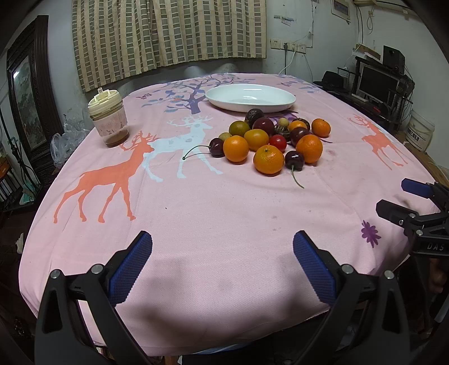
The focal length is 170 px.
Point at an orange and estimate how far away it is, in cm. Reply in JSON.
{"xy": [268, 159], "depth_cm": 21.9}
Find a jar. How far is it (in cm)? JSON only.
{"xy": [106, 110], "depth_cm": 27.4}
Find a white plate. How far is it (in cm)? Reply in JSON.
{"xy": [242, 98], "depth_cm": 48.4}
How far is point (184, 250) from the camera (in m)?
0.155
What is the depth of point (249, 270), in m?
0.134
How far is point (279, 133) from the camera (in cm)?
29.4
